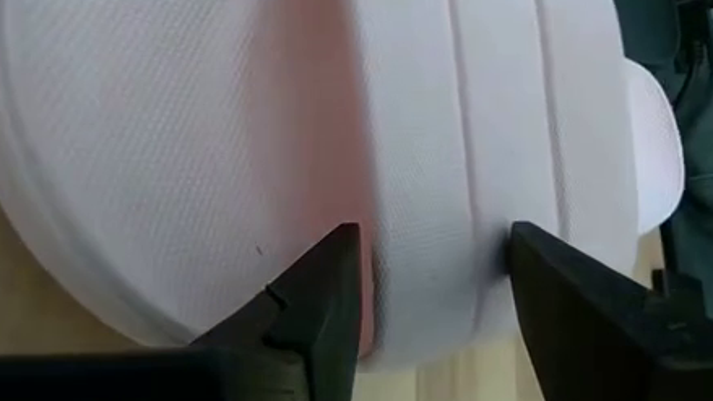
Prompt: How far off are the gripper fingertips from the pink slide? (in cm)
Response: 5.1 cm

